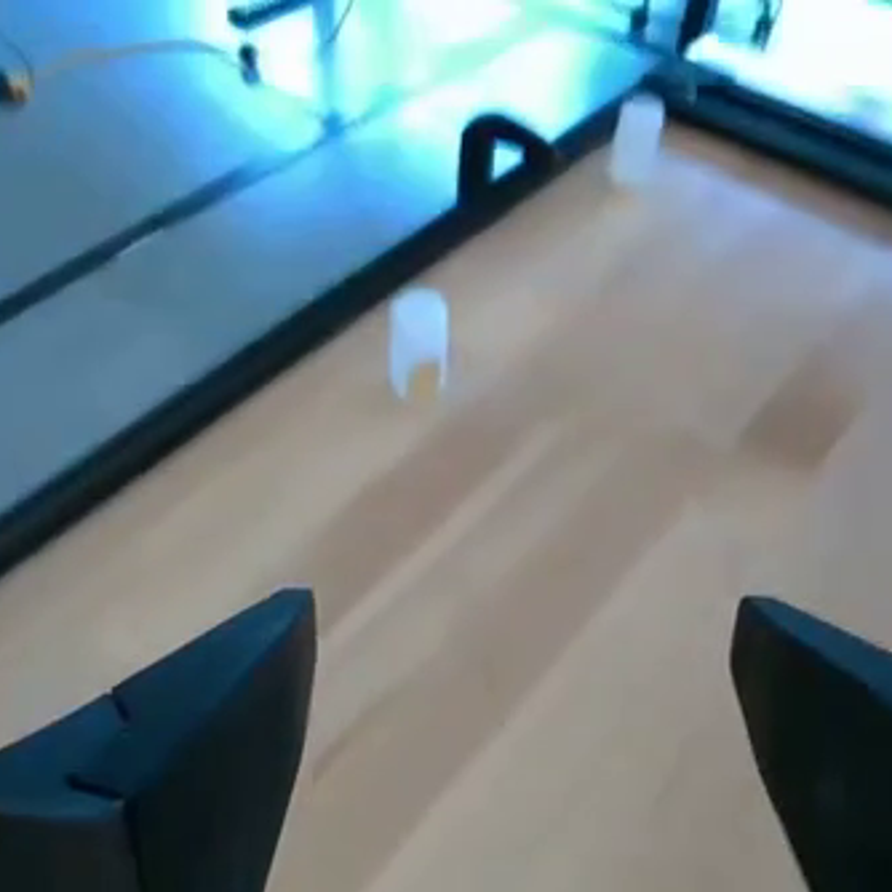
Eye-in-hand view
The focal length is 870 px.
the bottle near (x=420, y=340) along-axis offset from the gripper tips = 390 mm
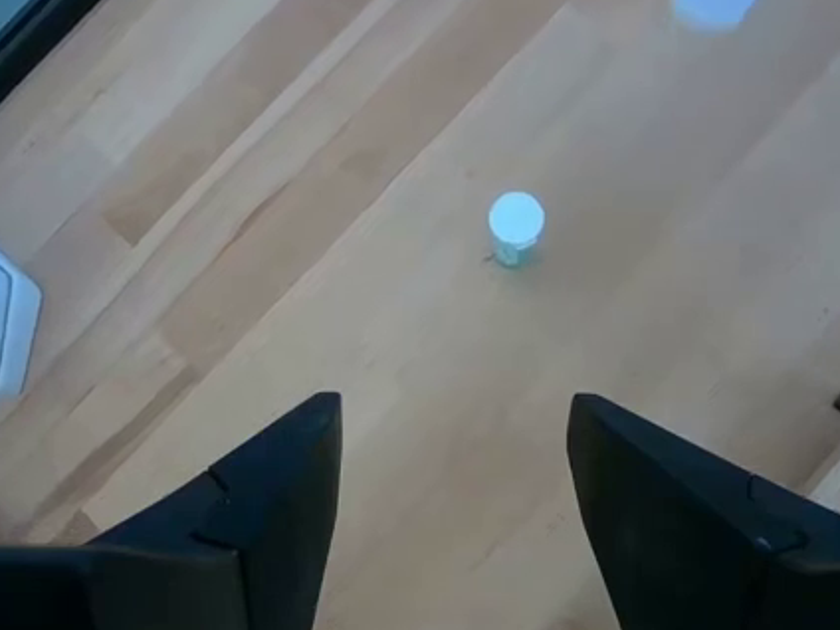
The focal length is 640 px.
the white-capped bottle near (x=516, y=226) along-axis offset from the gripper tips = 214 mm
